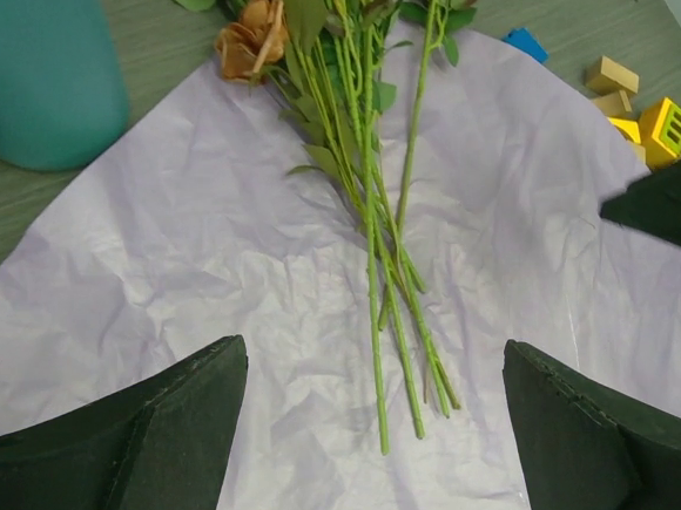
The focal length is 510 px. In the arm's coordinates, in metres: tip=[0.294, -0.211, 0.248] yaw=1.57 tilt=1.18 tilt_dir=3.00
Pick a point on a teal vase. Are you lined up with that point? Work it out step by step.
Teal vase: pixel (20, 59)
Going straight down, the gripper lands at: (266, 396)
Error right in the image: about -0.144 m
Error up in the image: about 0.148 m
Image right, in the arm's axes = (cos(yaw), sin(yaw)) = (cos(1.57), sin(1.57)) = (0.001, 1.000)
Image up, in the arm's axes = (-sin(yaw), cos(yaw)) = (-1.000, 0.001)
Move = error right * image right + error up * image up = -0.144 * (0.001, 1.000) + 0.148 * (-1.000, 0.001) = (-0.148, -0.144) m
Goal = tip + move = (0.294, -0.211) + (-0.148, -0.144) = (0.146, -0.355) m
Length of the move = sqrt((-0.148)^2 + (-0.144)^2) = 0.206 m
Lined up (within 0.02 m)? 0.206 >= 0.02, so no
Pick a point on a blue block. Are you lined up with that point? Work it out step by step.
Blue block: pixel (518, 38)
Going straight down, the gripper lands at: (266, 396)
Error right in the image: about 0.211 m
Error up in the image: about 0.341 m
Image right, in the arm's axes = (cos(yaw), sin(yaw)) = (cos(1.57), sin(1.57)) = (0.001, 1.000)
Image up, in the arm's axes = (-sin(yaw), cos(yaw)) = (-1.000, 0.001)
Move = error right * image right + error up * image up = 0.211 * (0.001, 1.000) + 0.341 * (-1.000, 0.001) = (-0.341, 0.211) m
Goal = tip + move = (0.294, -0.211) + (-0.341, 0.211) = (-0.047, 0.000) m
Length of the move = sqrt((-0.341)^2 + 0.211^2) = 0.401 m
Lined up (within 0.02 m)? 0.401 >= 0.02, so no
